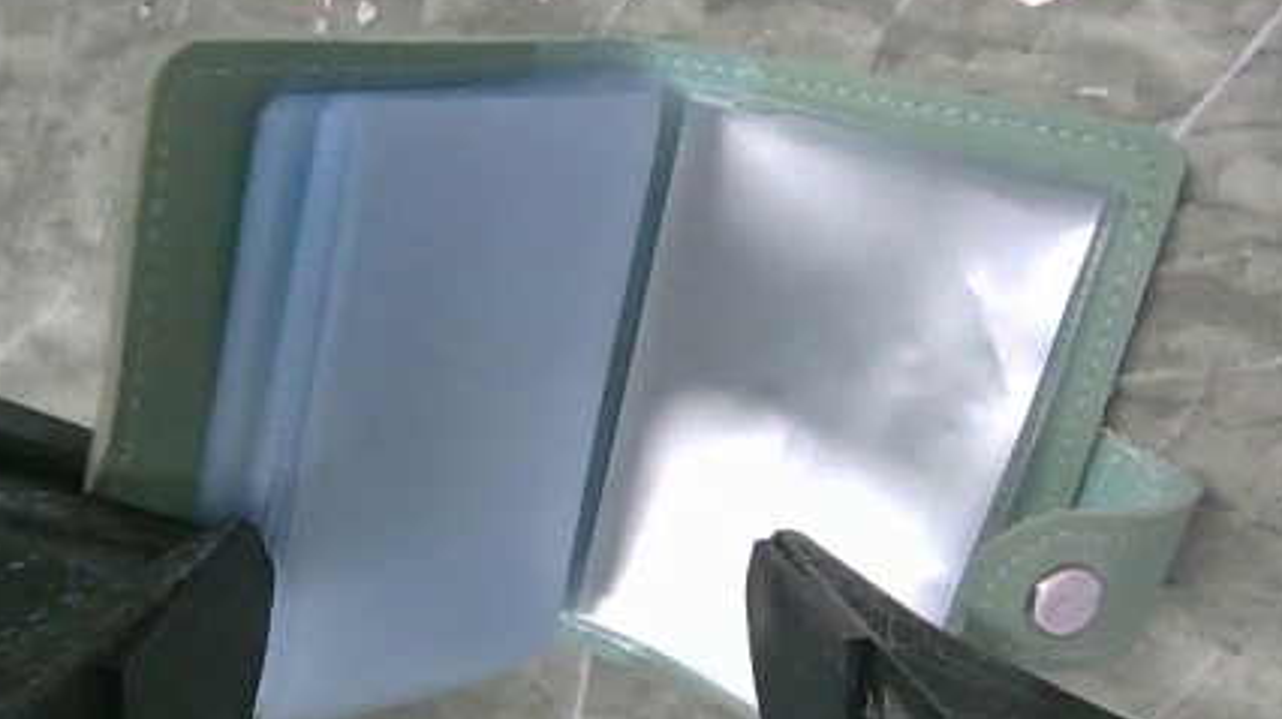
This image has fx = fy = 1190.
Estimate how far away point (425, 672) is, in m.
0.176
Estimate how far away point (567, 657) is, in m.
0.221
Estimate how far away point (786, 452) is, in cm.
18.7
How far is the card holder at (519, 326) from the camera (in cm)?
15.7
